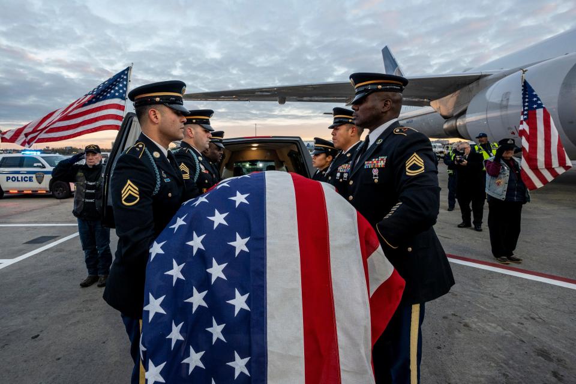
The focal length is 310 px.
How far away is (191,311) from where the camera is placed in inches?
41.4

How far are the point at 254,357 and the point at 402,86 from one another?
72.0 inches

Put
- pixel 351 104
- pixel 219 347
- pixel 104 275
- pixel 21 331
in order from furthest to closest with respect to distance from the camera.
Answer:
pixel 104 275 > pixel 21 331 > pixel 351 104 > pixel 219 347

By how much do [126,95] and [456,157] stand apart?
6867mm

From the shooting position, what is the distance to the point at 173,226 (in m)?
1.22

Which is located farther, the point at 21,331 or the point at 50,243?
the point at 50,243

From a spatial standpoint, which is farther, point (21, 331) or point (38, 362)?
point (21, 331)

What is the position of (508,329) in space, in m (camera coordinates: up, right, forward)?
(-1.26, 2.01, 2.79)

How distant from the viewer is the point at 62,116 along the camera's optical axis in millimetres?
3033

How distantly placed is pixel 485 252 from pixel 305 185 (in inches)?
203

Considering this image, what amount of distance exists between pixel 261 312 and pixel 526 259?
524 centimetres

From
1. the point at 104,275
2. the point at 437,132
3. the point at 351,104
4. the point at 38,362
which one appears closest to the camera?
the point at 351,104

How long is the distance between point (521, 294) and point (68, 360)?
456cm

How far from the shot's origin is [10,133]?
3.28 m

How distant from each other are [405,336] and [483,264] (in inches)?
142

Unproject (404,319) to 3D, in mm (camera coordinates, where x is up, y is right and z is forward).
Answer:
(-703, 640, 1687)

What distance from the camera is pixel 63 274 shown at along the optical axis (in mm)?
4395

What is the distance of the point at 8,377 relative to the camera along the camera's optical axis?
227 cm

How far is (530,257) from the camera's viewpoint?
4.74 m

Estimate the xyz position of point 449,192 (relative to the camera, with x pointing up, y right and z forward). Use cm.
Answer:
(-2, 448, 848)

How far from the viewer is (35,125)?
10.6 feet

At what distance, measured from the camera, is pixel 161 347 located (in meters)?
1.05

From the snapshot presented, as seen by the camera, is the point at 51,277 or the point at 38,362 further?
the point at 51,277
